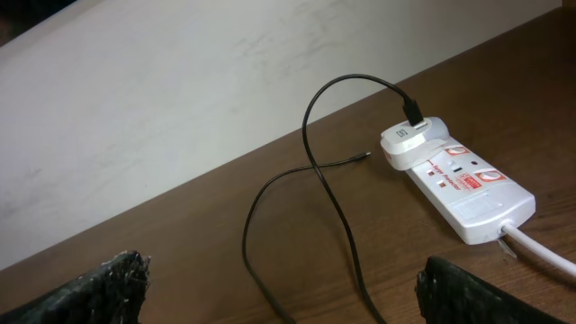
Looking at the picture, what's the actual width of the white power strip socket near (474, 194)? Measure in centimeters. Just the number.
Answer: 6.8
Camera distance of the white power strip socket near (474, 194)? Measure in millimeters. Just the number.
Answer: 263
